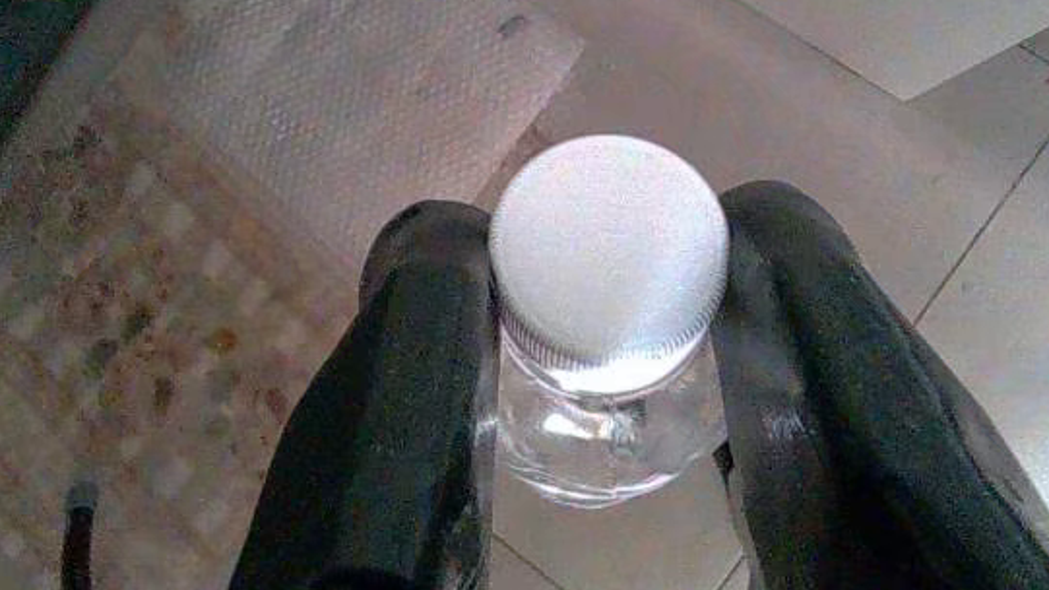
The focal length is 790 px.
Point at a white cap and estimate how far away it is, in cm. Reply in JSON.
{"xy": [609, 231], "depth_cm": 8.7}
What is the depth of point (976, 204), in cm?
63.0
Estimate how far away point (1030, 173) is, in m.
0.625
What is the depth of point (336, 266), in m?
0.714
